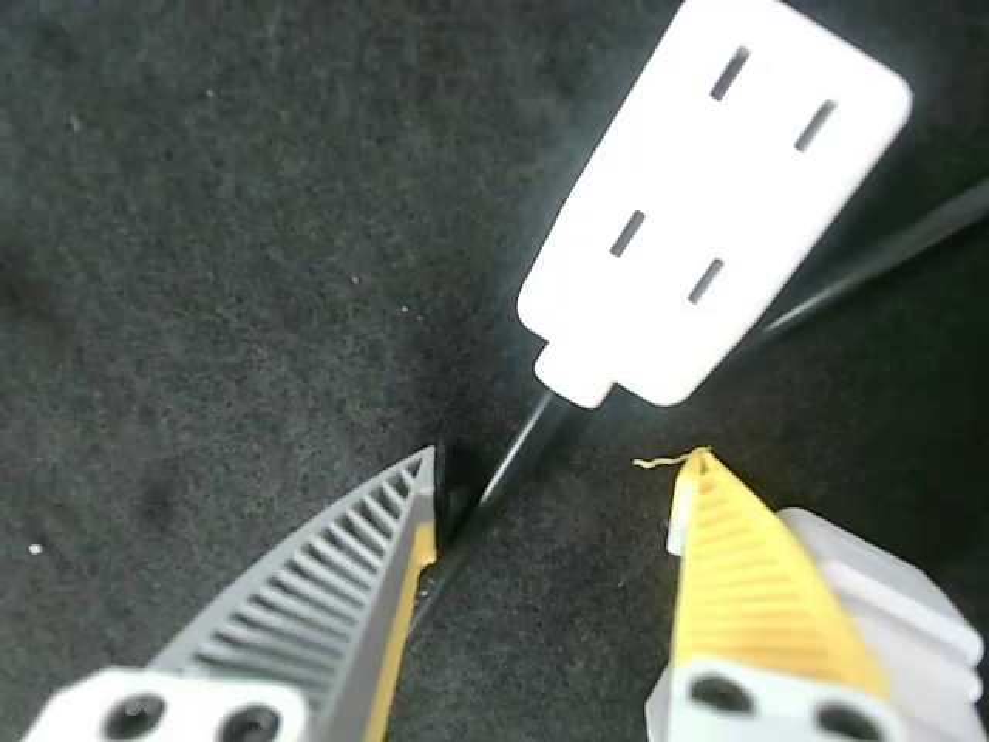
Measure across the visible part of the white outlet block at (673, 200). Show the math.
True span ≈ 3.0 cm
Edges: (594, 151), (791, 273)
Span in the image = sqrt((791 - 594)^2 + (273 - 151)^2) = 232 px
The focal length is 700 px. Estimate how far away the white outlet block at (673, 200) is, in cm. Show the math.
Depth = focal length * true span / span in the image = 700 * 3.0 / 232 = 9.1 cm
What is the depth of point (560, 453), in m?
0.120
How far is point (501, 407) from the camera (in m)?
0.119
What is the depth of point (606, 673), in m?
0.130
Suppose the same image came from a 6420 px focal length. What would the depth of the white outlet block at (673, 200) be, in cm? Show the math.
Depth = focal length * true span / span in the image = 6420 * 3.0 / 232 = 83.0 cm
